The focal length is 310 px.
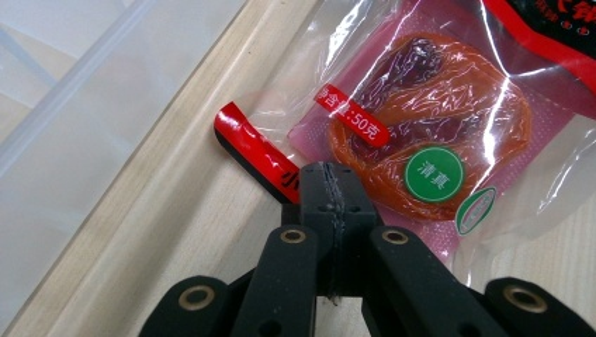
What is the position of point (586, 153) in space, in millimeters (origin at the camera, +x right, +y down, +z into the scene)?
(126, -7, 132)

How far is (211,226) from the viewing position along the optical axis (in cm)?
10.8

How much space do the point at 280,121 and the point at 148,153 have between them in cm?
5.2

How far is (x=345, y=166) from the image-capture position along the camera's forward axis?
0.097 m

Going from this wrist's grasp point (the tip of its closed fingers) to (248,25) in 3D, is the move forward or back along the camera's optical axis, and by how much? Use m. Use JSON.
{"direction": "forward", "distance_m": 0.025}

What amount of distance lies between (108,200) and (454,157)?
0.123m

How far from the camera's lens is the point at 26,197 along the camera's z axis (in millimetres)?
67

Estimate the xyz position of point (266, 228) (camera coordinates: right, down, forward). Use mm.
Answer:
(-11, 21, 109)

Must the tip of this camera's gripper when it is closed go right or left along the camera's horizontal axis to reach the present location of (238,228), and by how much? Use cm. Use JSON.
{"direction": "left", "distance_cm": 3.1}

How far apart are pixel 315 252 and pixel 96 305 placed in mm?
79

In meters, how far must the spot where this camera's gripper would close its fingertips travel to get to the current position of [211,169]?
0.043

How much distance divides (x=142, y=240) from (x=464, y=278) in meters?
0.110

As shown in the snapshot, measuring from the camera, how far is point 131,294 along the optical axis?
0.098m

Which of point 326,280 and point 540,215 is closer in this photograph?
point 326,280

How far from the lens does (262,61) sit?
0.133 meters

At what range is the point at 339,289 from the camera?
0.079 m

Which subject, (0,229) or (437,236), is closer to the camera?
(0,229)

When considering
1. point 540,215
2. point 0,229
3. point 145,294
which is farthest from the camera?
point 540,215

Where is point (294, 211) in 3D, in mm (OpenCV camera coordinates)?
(-1, 12, 89)

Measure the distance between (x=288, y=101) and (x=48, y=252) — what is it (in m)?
0.094

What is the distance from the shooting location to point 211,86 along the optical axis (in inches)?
4.97

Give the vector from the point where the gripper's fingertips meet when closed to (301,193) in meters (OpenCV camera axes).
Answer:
(-0.009, -0.001, -0.030)

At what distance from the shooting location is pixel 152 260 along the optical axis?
4.02 inches

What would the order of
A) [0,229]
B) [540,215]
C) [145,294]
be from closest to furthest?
[0,229]
[145,294]
[540,215]

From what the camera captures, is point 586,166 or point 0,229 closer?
point 0,229

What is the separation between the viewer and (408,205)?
0.322 feet

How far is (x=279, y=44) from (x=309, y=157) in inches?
2.46
